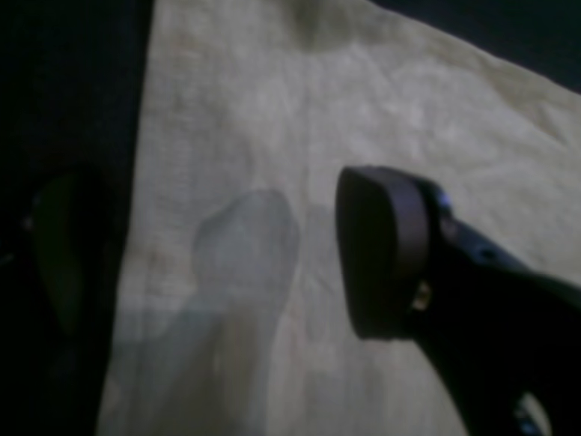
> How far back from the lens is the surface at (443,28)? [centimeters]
Looks like 16.3 centimeters.
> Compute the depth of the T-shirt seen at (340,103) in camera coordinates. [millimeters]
Around 136 millimeters.
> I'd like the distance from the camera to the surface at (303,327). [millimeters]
I'd estimate 124 millimeters.
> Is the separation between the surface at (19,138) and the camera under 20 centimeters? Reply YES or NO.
YES
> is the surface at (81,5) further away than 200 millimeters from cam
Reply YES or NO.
NO
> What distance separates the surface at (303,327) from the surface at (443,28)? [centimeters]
Close to 12.4 centimeters.
